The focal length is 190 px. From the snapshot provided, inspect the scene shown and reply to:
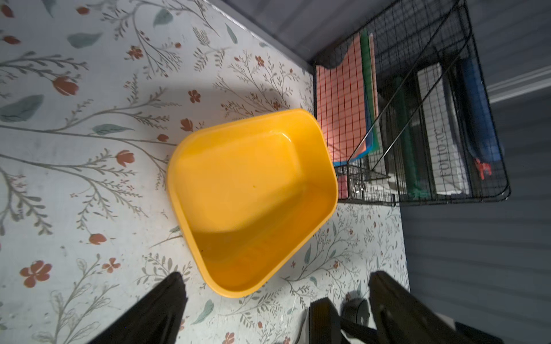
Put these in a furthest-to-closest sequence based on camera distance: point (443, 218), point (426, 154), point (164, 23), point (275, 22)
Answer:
1. point (443, 218)
2. point (426, 154)
3. point (275, 22)
4. point (164, 23)

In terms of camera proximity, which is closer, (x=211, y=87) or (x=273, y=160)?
(x=211, y=87)

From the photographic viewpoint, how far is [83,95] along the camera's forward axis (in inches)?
7.18

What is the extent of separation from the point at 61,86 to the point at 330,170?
332 mm

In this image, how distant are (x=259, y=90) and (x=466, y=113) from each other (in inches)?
16.17

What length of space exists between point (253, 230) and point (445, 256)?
0.676 m

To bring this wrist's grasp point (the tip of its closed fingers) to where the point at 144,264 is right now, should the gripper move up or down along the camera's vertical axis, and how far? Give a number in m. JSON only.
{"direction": "down", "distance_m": 0.037}

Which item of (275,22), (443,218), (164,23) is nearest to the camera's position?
(164,23)

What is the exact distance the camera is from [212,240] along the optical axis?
238 mm

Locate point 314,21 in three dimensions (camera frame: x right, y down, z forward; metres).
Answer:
(0.076, -0.266, 0.365)

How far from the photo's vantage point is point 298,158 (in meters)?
0.352

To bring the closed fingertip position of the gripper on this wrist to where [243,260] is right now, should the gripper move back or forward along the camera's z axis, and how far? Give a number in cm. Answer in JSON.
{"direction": "forward", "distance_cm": 15.1}

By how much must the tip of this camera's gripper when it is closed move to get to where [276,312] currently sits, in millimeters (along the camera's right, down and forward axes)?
(2, 146, 192)

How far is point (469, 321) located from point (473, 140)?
0.523 meters

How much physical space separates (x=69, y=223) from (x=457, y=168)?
586 millimetres

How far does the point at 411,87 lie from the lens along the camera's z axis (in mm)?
470

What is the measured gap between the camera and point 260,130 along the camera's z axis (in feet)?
0.931

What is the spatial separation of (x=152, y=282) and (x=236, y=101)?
0.237 meters

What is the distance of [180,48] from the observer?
0.249 m

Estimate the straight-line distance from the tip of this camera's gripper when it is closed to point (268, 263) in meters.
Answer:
0.142

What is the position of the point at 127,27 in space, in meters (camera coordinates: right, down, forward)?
(-0.164, -0.151, 0.214)

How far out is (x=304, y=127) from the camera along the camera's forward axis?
31.9 cm

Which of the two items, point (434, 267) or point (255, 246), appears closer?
point (255, 246)

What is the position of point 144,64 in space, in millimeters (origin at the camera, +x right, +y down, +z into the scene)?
(-149, -115, 220)

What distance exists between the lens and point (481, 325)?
53.2 centimetres

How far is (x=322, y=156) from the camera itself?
326 mm

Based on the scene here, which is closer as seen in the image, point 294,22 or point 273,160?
point 273,160
